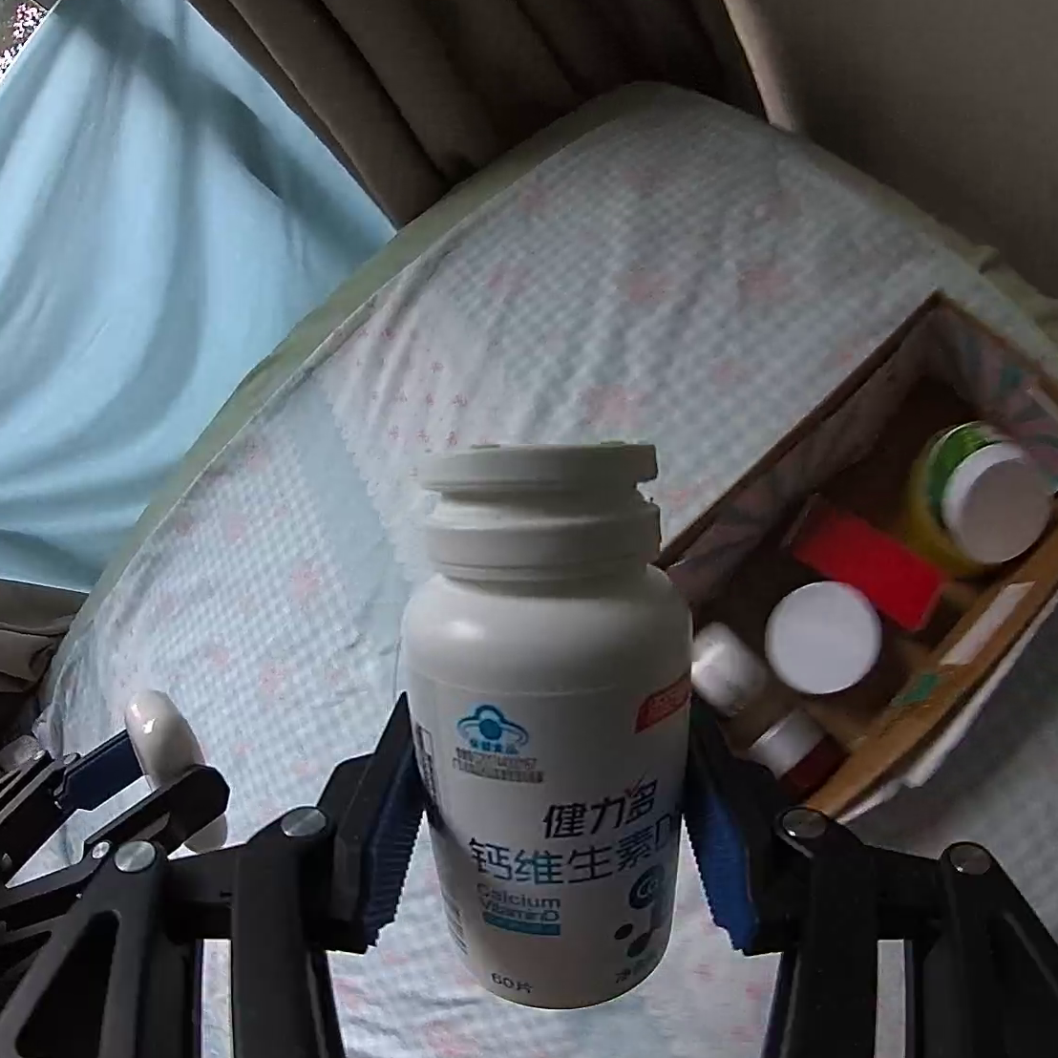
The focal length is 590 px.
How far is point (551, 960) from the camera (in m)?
0.082
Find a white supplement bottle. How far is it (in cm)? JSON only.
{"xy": [548, 731], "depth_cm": 7.3}
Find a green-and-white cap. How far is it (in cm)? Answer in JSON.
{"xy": [978, 493], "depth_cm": 25.6}
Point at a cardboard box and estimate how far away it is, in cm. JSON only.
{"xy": [1016, 636], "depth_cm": 22.5}
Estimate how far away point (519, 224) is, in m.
0.566
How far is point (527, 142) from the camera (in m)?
0.628
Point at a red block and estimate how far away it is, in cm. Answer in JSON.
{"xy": [873, 569], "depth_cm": 32.0}
